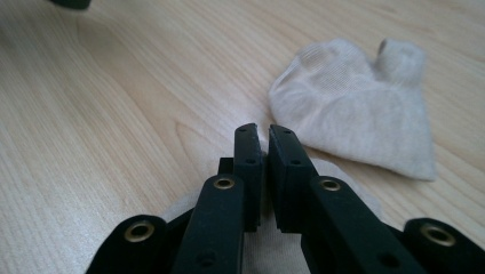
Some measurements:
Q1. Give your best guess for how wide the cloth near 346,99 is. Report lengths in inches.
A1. 3.5 inches

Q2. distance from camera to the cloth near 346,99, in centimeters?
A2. 13.7 centimeters

